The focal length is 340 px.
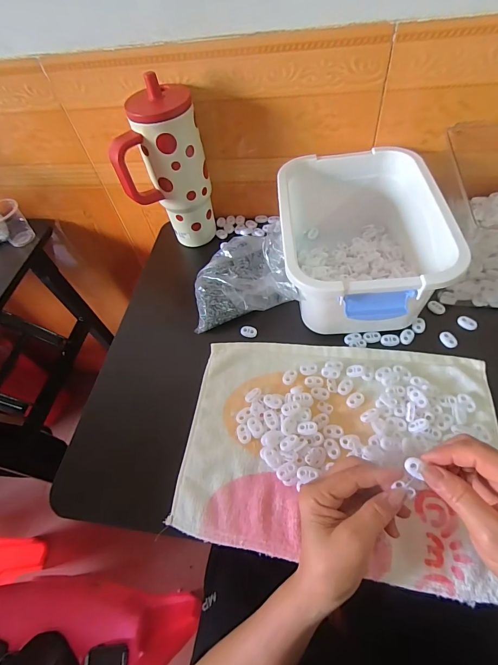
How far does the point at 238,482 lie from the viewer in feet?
1.192

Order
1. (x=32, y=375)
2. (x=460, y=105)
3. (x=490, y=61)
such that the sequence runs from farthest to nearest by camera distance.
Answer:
(x=32, y=375) → (x=460, y=105) → (x=490, y=61)

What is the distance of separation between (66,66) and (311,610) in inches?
26.86

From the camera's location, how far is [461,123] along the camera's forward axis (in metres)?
0.444

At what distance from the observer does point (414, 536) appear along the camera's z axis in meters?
0.319

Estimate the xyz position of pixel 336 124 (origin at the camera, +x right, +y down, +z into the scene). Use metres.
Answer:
(0.120, -0.287, 0.467)

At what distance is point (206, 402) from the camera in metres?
0.420

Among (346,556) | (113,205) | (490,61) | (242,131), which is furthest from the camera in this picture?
(113,205)

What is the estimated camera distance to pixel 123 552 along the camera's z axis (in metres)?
0.975

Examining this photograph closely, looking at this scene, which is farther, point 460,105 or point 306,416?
point 460,105

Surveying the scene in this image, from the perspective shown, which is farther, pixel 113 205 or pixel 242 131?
pixel 113 205

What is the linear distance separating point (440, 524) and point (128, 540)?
0.956 m

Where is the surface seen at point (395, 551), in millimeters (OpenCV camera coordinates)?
(135, 203, 313)

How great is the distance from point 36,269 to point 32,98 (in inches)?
12.38

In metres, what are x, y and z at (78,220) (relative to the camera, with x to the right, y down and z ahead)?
(-0.359, -0.236, 0.713)

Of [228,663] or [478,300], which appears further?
[478,300]

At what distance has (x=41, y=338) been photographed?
767 millimetres

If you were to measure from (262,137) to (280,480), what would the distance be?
1.553ft

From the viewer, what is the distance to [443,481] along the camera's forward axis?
267mm

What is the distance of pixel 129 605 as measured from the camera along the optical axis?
74.0 cm

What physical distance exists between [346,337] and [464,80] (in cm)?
33.7

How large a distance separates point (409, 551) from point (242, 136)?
1.849 ft

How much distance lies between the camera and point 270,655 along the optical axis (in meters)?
0.284
